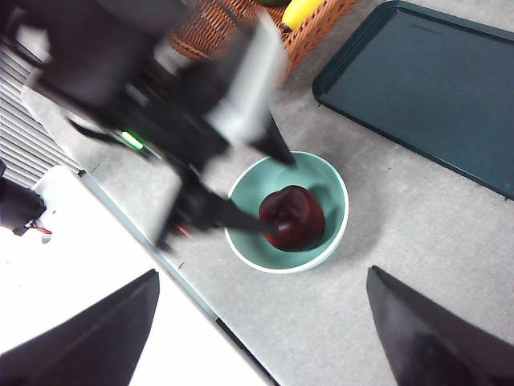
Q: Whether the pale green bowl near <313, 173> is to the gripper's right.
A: Yes.
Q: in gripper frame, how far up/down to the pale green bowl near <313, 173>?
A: Down: 3.9 centimetres.
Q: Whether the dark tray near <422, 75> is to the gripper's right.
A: Yes.
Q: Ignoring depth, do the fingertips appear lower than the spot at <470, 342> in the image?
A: No.
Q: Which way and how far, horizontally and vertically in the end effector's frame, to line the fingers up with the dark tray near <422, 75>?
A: Right: 17.2 centimetres, then up: 4.6 centimetres.
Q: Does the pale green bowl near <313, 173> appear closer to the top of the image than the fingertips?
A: Yes.
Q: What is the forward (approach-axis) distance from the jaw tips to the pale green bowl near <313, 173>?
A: 23.1 centimetres.
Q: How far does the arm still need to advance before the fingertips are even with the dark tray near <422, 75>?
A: 31.0 centimetres.
